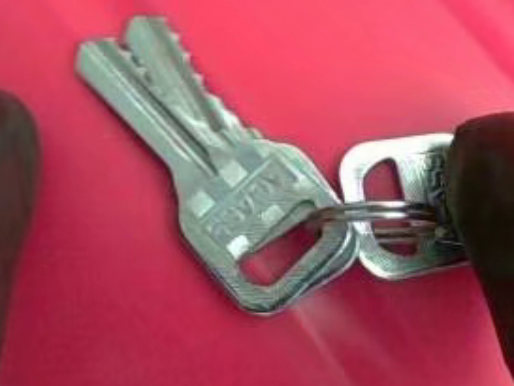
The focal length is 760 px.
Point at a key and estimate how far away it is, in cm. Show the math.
Location: (247, 189)
Edges: (131, 23), (308, 289)
Span in the image = √((308 − 131)² + (289 − 23)²) = 320 px
Real span ≈ 4.6 cm
Distance from the camera = focal length × real span / span in the image = 760 × 4.6 / 320 = 10.9 cm
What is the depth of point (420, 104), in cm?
11.1
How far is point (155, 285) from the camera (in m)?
0.102
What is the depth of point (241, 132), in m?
0.105
